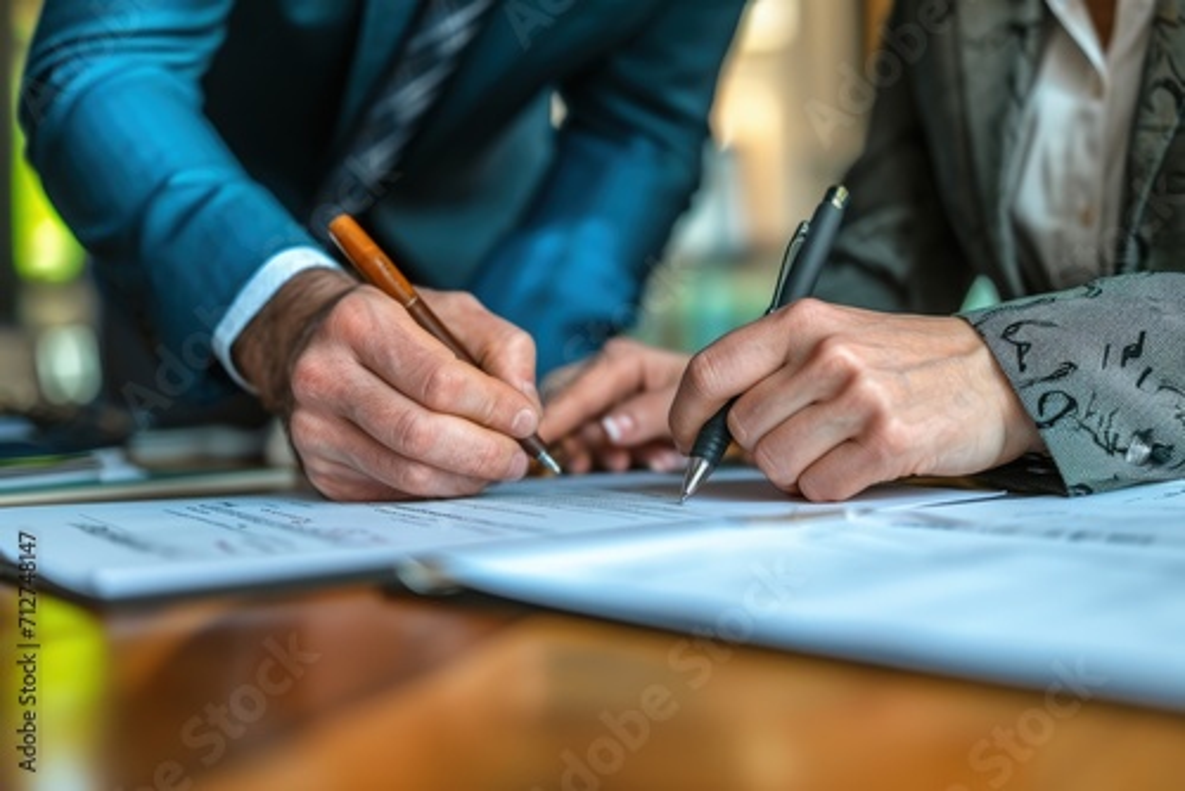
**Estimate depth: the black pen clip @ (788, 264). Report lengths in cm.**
68.2 cm

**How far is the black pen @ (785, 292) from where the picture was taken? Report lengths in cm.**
67.4 cm

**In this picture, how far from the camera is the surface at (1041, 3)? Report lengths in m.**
0.842 m

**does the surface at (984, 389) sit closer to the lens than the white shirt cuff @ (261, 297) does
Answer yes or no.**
Yes

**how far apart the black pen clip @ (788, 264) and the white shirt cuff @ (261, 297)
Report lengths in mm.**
212 mm

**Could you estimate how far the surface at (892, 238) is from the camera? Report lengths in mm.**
935 mm

